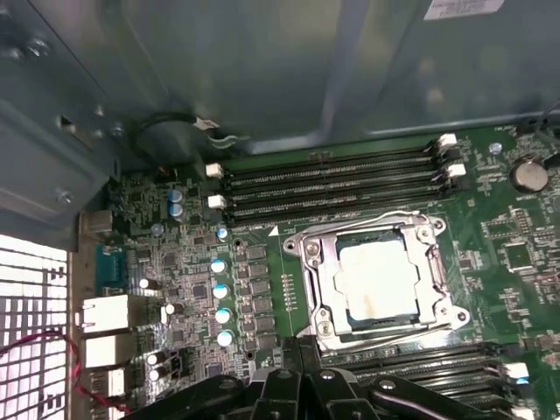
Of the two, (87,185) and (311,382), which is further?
(87,185)

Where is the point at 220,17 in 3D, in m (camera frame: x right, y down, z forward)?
(-0.022, -0.072, 0.126)

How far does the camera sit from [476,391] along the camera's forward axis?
0.190 metres

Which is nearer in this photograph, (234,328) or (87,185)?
(87,185)

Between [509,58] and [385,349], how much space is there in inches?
6.56

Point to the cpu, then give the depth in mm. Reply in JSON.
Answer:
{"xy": [377, 278], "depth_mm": 204}

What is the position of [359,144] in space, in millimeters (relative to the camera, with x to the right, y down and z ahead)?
(54, -47, 234)

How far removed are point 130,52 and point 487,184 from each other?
0.221 metres

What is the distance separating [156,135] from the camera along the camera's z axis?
0.189m

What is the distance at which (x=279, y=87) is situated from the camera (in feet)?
0.563

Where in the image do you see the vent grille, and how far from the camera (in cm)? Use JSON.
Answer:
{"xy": [31, 297], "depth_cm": 14.8}

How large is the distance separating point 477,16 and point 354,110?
74 millimetres

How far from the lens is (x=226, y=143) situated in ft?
0.700

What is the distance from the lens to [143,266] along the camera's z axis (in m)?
0.214

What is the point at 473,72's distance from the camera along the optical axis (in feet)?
0.579

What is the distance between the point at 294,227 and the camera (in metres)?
0.220

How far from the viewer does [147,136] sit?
0.188m

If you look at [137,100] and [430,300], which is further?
[430,300]

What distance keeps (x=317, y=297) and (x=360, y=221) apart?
54mm
